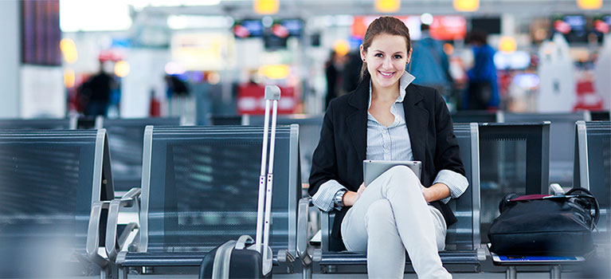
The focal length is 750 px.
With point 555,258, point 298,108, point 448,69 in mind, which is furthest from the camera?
point 298,108

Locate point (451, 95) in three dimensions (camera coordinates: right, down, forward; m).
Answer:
(2.06, -0.62, 10.64)

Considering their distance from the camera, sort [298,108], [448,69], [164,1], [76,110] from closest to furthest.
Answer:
[448,69], [164,1], [298,108], [76,110]

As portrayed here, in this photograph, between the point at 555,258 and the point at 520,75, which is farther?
the point at 520,75

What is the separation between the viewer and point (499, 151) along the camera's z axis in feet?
13.2

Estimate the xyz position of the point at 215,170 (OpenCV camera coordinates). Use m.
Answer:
(-0.47, 0.16, 3.92)

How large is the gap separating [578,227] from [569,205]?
114 mm

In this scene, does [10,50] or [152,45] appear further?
[152,45]

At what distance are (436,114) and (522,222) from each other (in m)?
0.68

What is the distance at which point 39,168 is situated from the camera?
397cm

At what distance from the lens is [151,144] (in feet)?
12.8

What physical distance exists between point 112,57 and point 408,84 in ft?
107

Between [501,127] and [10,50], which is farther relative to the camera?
[10,50]

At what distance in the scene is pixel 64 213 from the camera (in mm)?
3920

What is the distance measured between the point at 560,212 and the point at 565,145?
2586 millimetres

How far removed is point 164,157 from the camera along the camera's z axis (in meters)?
3.91

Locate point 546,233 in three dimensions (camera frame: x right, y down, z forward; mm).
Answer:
(1080, 419, 3375)

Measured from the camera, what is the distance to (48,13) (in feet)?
33.0

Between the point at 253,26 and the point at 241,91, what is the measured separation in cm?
220

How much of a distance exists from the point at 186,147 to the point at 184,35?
2489 cm

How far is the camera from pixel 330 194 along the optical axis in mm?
3570

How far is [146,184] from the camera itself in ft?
12.7

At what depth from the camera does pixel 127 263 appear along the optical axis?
3.51 m
